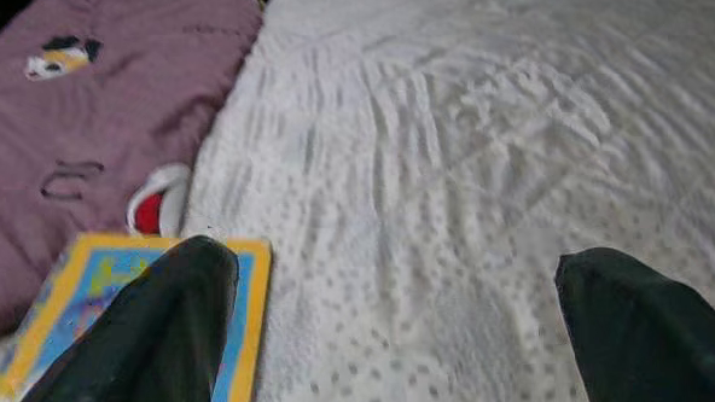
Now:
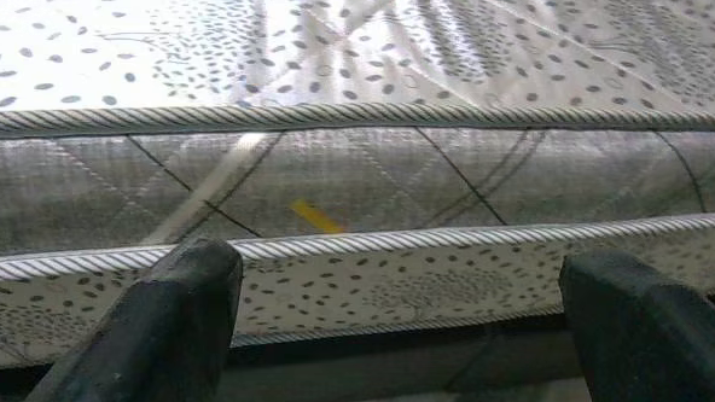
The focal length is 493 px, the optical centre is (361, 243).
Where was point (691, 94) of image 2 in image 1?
out of view
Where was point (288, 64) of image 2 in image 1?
[545, 368]
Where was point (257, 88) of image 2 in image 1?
[528, 395]
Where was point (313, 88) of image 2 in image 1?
[571, 394]
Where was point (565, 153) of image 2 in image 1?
out of view
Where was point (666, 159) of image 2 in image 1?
out of view
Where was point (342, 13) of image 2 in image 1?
hidden
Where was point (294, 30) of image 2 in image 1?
[539, 333]
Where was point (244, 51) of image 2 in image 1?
[508, 358]
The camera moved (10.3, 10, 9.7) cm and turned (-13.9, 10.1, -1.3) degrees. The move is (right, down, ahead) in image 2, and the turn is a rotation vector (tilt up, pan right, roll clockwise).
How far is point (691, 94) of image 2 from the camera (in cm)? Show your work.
Match in image 1: out of view, so can't triangulate
Depth by eye ≈ 30.0 cm
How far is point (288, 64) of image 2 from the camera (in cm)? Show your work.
Match in image 1: (545, 368)
Lens distortion: small
Corrected for the turn = (545, 368) rotated by (13.9, -10.1, 1.3) degrees = (446, 246)
Disparity in y = 246 - 64 = 182 px
Pixels from centre = 246 - 243 = 3 px
Depth = (focal length × move down - pixels from centre × move ahead) / disparity = (493 × 10 - 3 × 9.7) / 182 = (4930 - 29.1) / 182 = 4900.9 / 182 = 26.9 cm
